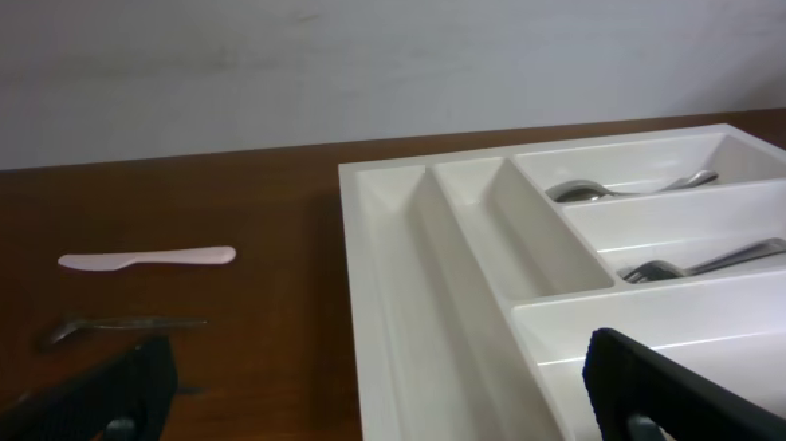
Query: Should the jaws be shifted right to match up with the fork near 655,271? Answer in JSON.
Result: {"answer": true}
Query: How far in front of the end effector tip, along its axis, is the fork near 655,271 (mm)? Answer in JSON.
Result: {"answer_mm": 213}
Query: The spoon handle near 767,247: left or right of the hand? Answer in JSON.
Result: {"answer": "right"}
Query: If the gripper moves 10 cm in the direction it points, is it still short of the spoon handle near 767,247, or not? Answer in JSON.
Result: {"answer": true}
